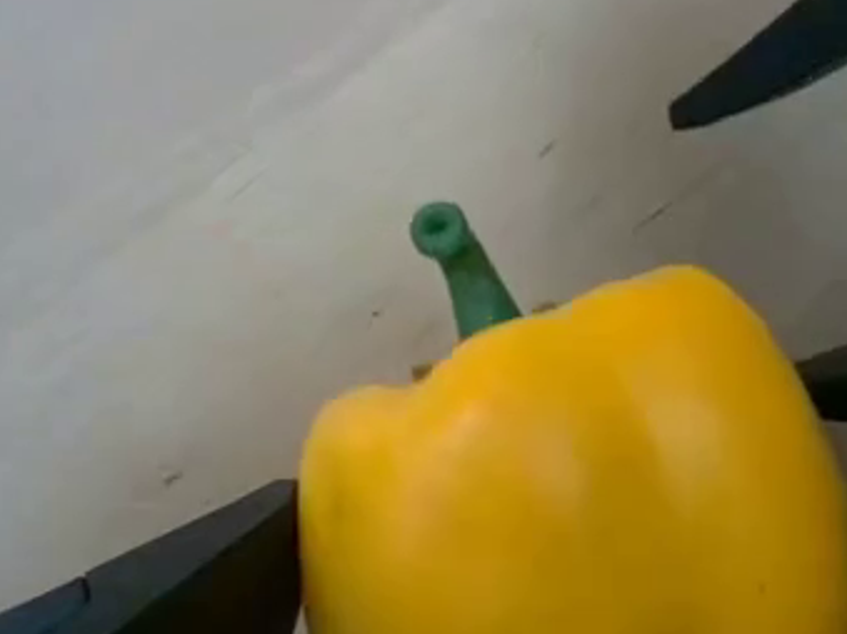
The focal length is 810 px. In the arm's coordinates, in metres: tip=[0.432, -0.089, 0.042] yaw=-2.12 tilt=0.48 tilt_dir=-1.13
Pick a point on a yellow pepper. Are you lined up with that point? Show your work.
Yellow pepper: at (565, 542)
Going straight down, the gripper lands at: (574, 518)
Error right in the picture ≈ -0.011 m
Error up in the picture ≈ 0.000 m
Picture right, in the arm's axes = (cos(yaw), sin(yaw)) = (cos(-2.12), sin(-2.12)) = (-0.522, -0.853)
Picture up, in the arm's axes = (-sin(yaw), cos(yaw)) = (0.853, -0.522)
Move = error right · picture right + error up · picture up = -0.011 · (-0.522, -0.853) + 0.000 · (0.853, -0.522) = (0.006, 0.009) m
New position = tip + move = (0.432, -0.089) + (0.006, 0.009) = (0.438, -0.080) m
Distance to move = √(0.006² + 0.009²) = 0.011 m
Lined up (within 0.02 m)? 0.011 < 0.02, so yes
